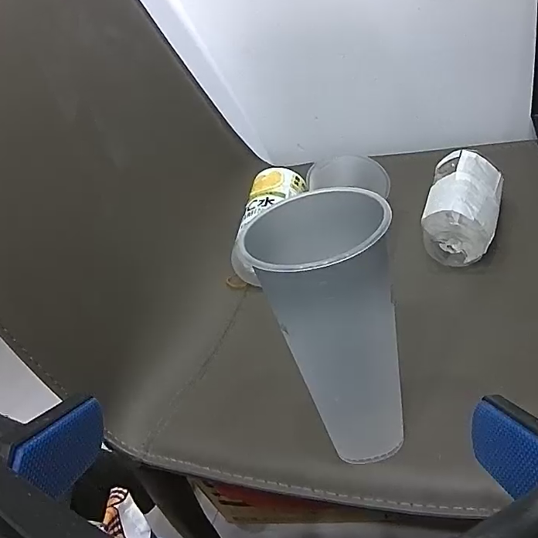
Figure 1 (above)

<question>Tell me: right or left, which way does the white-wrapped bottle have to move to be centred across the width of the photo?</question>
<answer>Left</answer>
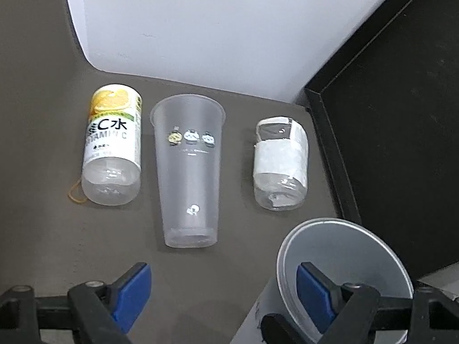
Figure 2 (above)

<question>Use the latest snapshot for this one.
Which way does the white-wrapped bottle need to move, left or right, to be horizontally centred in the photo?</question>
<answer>Right</answer>
